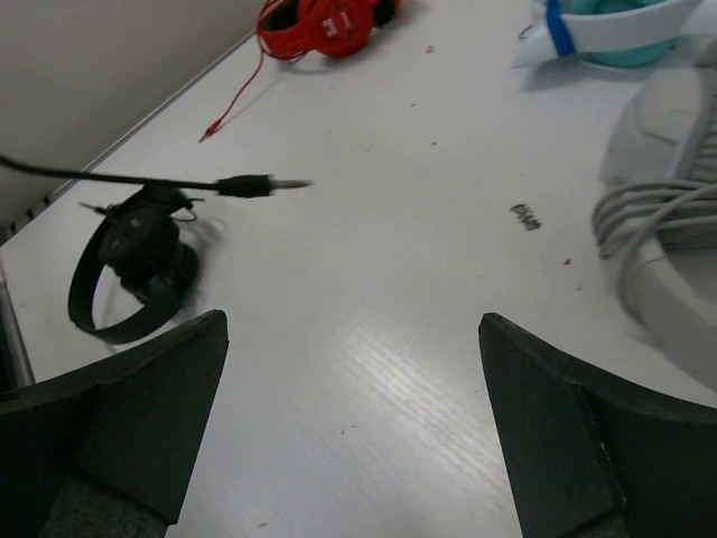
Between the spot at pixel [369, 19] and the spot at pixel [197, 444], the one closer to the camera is the spot at pixel [197, 444].
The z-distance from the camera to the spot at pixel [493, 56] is 44 centimetres.
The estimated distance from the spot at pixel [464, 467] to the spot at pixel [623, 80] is 34 centimetres.
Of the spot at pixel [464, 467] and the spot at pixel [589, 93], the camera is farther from the spot at pixel [589, 93].
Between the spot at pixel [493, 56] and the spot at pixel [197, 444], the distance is 45 centimetres.
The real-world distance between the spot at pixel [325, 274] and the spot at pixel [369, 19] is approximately 33 centimetres.
